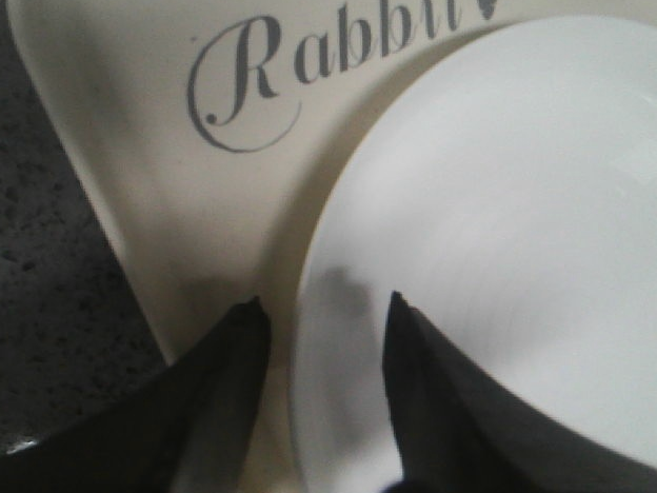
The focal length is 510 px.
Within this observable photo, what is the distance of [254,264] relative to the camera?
0.431 ft

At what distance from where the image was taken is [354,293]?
139 millimetres

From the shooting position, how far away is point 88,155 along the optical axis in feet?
0.380

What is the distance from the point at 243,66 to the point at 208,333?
0.225ft

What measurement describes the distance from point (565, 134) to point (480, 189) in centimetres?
3.5

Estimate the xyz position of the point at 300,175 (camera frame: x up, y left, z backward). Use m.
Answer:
(0.019, 0.007, -0.134)

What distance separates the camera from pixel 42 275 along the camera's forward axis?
121mm

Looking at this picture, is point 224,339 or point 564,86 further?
point 564,86

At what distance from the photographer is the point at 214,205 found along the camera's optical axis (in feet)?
0.423

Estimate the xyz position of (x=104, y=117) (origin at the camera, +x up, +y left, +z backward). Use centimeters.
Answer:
(3.0, 5.3, -12.2)

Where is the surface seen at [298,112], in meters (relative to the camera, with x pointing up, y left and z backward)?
(0.035, 0.008, -0.134)

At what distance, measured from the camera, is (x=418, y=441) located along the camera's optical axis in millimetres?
101

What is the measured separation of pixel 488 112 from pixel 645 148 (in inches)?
2.39

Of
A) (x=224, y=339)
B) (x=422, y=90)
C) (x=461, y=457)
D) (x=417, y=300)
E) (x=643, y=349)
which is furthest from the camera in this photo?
(x=643, y=349)

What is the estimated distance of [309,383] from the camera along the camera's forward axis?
0.415ft

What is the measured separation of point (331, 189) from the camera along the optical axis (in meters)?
0.137

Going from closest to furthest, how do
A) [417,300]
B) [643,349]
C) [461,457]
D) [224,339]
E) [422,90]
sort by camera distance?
1. [461,457]
2. [224,339]
3. [422,90]
4. [417,300]
5. [643,349]

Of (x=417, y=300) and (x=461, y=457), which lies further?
(x=417, y=300)

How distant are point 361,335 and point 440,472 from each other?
5.4cm

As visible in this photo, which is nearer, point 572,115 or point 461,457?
point 461,457

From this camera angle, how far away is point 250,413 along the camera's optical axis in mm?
114

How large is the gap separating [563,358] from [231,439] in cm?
10.7
